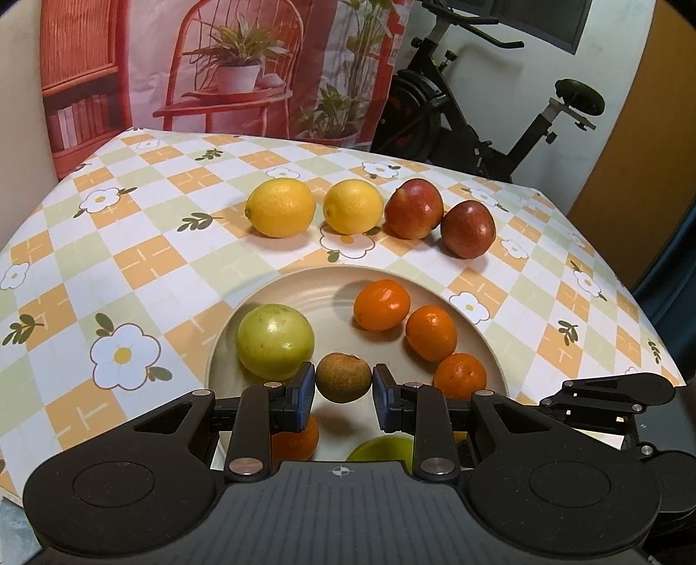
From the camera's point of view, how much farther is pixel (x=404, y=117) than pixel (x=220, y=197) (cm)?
Around 92.6cm, I think.

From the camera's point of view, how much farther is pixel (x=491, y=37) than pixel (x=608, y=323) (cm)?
Around 66.1cm, I think.

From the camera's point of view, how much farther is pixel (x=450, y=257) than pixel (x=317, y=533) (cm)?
Around 29.7cm, I think.

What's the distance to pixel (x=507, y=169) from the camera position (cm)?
108.9cm.

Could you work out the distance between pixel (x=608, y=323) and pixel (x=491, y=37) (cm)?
138.4cm or so.

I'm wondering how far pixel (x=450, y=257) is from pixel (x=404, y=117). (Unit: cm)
Roughly 118.5cm.

